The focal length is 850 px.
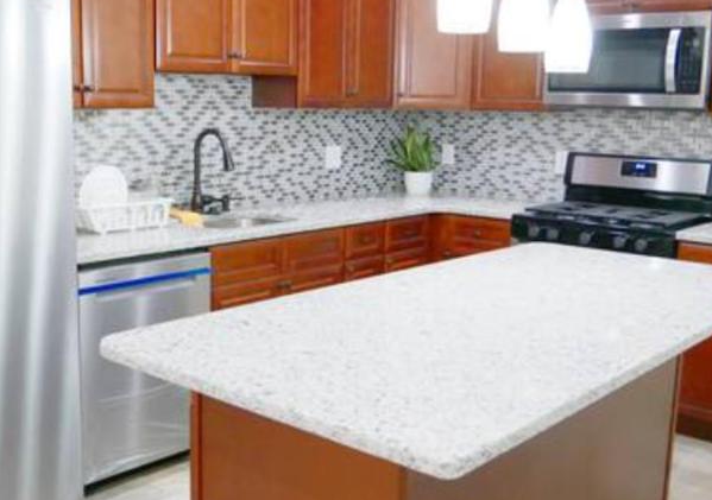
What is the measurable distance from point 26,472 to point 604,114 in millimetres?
3324

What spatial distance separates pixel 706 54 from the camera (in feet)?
12.7

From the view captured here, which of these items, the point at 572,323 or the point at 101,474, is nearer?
the point at 572,323

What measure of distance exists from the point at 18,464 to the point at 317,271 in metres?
1.62

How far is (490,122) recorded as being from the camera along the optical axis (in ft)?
16.2

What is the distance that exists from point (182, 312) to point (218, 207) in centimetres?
84

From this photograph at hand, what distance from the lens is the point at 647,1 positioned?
4.01 meters

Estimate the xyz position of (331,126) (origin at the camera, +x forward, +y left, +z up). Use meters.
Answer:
(4.65, 0.14, 0.67)

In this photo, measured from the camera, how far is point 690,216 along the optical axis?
13.3ft

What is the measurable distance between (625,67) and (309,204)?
1.64 metres

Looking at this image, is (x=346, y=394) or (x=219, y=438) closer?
(x=346, y=394)

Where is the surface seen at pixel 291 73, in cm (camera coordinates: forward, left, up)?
(396, 30, 83)

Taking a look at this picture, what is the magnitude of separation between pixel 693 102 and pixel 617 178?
0.61 meters

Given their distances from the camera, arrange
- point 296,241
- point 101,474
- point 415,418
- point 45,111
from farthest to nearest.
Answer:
point 296,241 → point 101,474 → point 45,111 → point 415,418

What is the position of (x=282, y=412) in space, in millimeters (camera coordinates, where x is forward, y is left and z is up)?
(1460, 128, -280)

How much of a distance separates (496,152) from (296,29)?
1.54m

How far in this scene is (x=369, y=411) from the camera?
1452 mm

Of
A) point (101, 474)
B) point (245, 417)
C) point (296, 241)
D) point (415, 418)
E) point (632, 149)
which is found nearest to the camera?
point (415, 418)

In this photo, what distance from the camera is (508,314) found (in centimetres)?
215

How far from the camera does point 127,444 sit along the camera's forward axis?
3.06 m

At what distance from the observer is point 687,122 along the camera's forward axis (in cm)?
429

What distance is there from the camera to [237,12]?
3.64 metres

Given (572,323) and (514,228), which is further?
(514,228)
